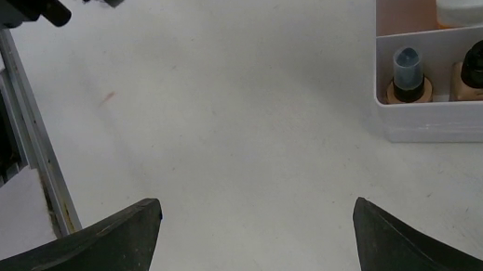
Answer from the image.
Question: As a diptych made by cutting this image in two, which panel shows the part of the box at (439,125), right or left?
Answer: right

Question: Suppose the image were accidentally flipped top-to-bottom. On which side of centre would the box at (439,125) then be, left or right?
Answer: right

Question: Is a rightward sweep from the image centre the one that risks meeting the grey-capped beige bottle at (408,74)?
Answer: yes

